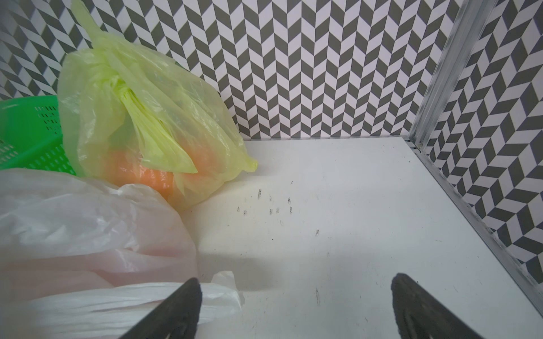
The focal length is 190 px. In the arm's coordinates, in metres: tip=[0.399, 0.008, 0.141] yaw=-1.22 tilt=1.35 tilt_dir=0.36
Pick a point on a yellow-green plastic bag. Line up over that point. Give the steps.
Yellow-green plastic bag: at (150, 130)
Where the gripper would land: below the image
Offset right in the image ≈ -0.149 m
Offset up in the image ≈ 0.145 m
Image right, in the arm's axes = (cos(yaw), sin(yaw)) = (cos(-1.22), sin(-1.22)) = (0.344, -0.939)
Image up, in the arm's axes = (-sin(yaw), cos(yaw)) = (0.939, 0.344)
Move = offset right · image right + offset up · image up = -0.149 · (0.344, -0.939) + 0.145 · (0.939, 0.344) = (0.085, 0.190) m
New position = tip + move = (0.399, 0.008) + (0.085, 0.190) = (0.484, 0.198) m
Distance to move = √(0.085² + 0.190²) = 0.208 m
Lined up already (within 0.02 m)? 0.208 ≥ 0.02, so no
